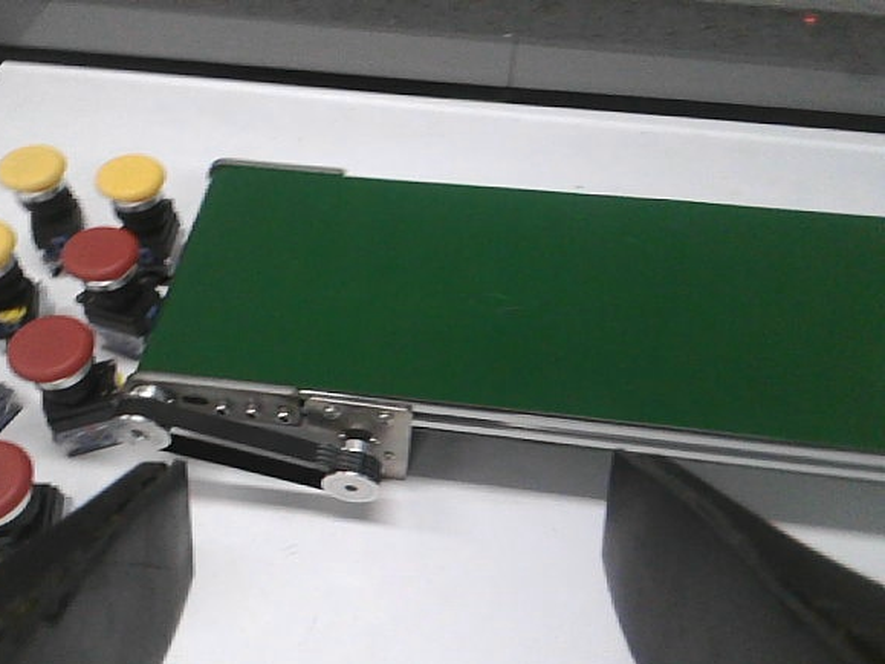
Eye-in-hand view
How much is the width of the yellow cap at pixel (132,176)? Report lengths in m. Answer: about 0.037 m
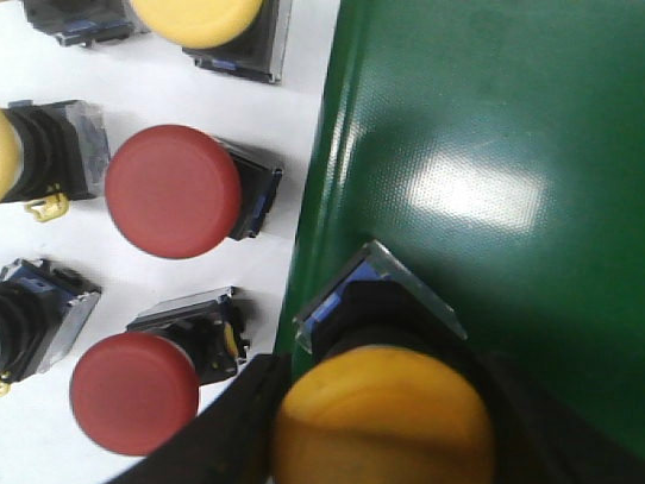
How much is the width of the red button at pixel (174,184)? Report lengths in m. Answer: about 0.037 m
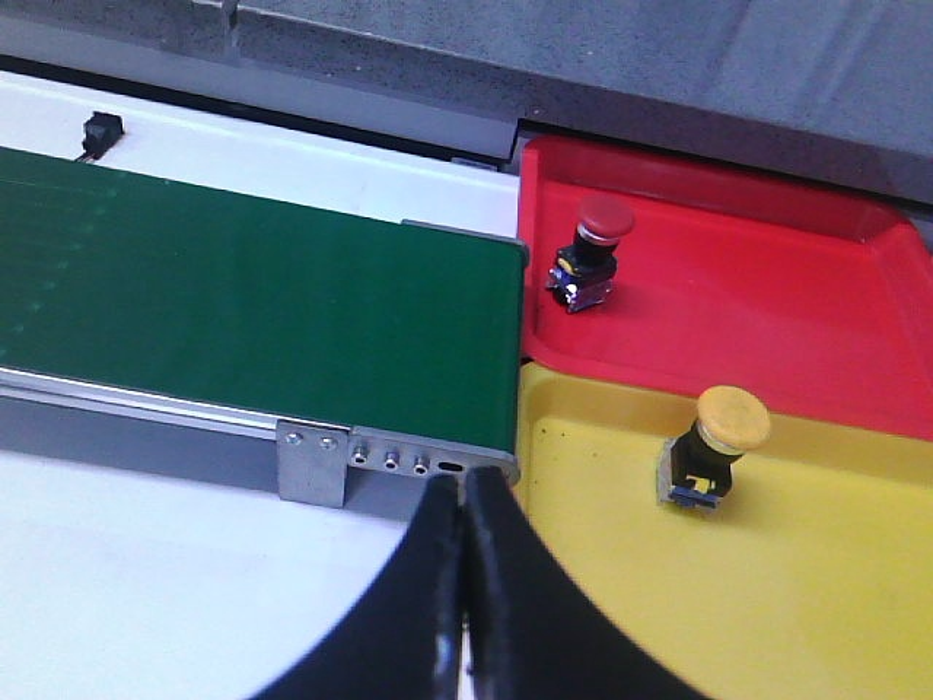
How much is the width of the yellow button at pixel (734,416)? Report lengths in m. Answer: about 0.035 m
